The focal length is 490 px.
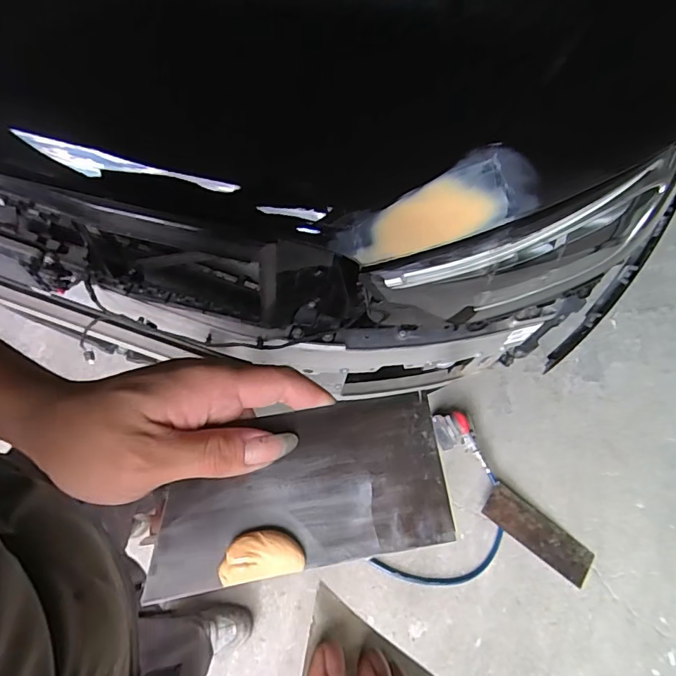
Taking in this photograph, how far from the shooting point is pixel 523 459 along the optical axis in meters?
1.388

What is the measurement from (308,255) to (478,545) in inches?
39.24

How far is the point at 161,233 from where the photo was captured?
2.080 feet

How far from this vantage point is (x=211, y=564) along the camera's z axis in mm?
226

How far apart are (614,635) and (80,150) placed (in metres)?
1.507

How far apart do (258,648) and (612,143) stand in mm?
1218

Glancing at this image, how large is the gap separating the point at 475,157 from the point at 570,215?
220 mm

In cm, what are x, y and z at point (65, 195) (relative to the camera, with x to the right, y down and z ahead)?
(-33.3, -17.5, 60.0)

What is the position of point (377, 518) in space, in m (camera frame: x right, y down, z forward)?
(0.020, 0.088, 0.240)

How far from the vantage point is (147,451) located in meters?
0.208

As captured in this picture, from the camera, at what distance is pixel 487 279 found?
72.9 centimetres

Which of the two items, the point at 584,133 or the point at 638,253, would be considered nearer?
the point at 584,133

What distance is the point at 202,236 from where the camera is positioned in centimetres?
62.5

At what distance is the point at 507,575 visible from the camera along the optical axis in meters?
1.257

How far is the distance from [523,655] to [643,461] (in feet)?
2.173

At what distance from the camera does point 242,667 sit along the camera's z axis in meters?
1.113

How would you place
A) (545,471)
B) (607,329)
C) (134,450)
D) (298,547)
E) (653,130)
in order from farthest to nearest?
(607,329) → (545,471) → (653,130) → (298,547) → (134,450)

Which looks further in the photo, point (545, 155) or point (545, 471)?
point (545, 471)

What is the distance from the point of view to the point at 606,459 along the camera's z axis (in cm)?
142.6

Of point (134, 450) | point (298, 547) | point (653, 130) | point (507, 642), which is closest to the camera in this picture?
point (134, 450)

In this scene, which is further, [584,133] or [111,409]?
[584,133]

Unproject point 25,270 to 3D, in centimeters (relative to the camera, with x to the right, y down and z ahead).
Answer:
(-42.6, -9.2, 67.0)

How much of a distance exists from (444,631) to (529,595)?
0.242 metres
